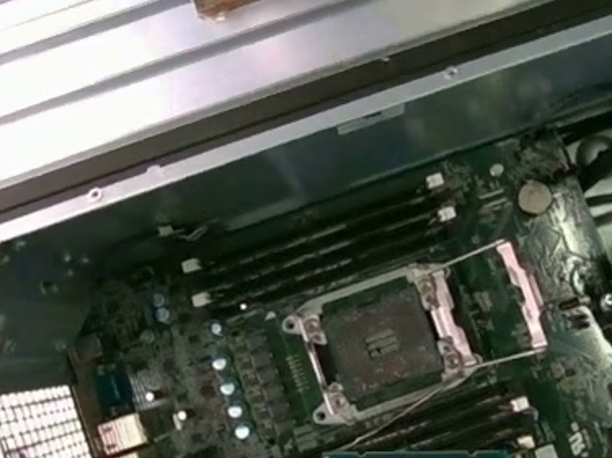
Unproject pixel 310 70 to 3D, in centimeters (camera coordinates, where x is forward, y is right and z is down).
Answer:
(42.7, 0.4, -10.0)

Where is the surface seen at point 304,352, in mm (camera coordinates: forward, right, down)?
(375, -1, 72)

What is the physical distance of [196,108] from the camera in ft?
1.412

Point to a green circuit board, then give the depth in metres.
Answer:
(155, 362), 0.384 metres

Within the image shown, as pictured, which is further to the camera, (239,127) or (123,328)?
(123,328)

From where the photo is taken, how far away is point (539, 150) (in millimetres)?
380

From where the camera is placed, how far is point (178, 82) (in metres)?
0.435

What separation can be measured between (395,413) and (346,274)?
0.280 ft

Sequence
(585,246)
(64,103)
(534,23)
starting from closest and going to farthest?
(534,23), (585,246), (64,103)

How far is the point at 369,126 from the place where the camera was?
0.292 meters

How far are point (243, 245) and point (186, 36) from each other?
14.8 cm

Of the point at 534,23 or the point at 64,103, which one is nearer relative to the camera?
the point at 534,23

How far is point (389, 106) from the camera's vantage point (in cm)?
24.0

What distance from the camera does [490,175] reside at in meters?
0.381

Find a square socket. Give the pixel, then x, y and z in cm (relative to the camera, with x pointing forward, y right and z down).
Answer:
(374, 347), at (37.0, 4.0, 6.9)

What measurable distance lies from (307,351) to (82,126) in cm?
20.6

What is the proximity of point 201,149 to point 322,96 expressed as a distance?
48 mm

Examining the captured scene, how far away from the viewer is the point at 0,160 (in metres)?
0.439

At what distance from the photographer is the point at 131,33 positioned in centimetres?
44.5
